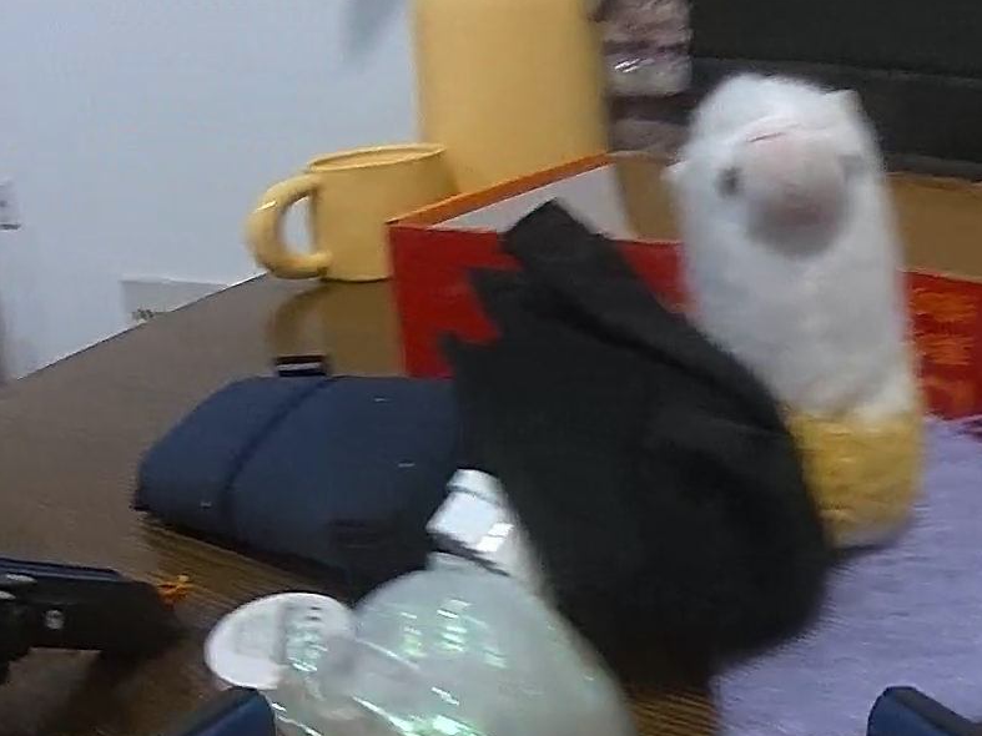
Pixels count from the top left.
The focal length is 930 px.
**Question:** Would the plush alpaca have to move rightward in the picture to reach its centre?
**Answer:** no

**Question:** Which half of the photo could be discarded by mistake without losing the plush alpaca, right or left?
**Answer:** left

